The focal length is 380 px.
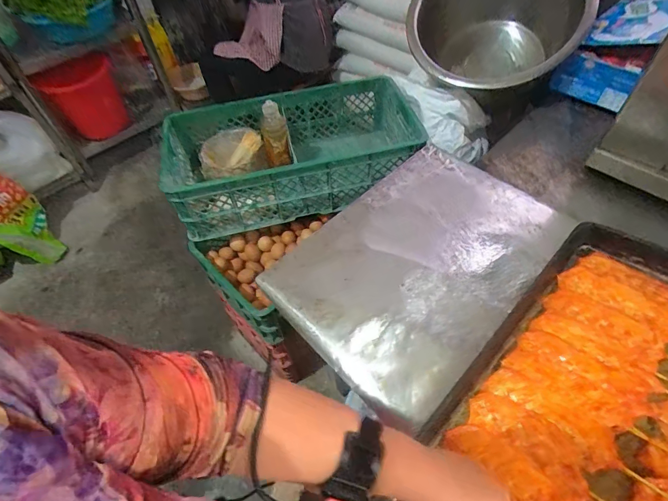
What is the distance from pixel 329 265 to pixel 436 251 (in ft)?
0.68

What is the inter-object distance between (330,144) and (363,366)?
831 millimetres

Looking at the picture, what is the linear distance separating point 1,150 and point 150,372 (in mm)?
1771

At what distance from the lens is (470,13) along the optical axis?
1.21 m

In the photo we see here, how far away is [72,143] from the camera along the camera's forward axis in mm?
1708

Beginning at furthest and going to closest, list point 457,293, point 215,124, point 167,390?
point 215,124
point 457,293
point 167,390

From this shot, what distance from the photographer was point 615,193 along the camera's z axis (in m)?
0.85

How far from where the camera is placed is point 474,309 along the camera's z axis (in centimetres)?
64.4

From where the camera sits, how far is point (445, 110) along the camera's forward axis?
3.413ft

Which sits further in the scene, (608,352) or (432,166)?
(432,166)

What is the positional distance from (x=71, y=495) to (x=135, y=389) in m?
0.07

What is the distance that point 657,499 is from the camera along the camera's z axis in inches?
17.12

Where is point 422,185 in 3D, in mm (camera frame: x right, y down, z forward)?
(195, -143, 824)

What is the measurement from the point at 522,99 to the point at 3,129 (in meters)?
1.88

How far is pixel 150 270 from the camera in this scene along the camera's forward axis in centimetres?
160.8

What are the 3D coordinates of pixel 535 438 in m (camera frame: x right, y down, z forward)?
(0.267, 0.249, 0.498)

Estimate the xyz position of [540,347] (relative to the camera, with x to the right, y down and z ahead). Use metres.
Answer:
(0.318, 0.149, 0.578)

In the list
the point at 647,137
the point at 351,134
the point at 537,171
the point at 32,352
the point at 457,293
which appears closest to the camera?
the point at 32,352

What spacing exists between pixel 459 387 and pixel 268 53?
1888 millimetres

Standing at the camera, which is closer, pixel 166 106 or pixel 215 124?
pixel 215 124

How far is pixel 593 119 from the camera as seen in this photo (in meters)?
1.00

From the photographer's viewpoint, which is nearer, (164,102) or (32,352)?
(32,352)

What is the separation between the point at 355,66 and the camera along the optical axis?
6.490ft
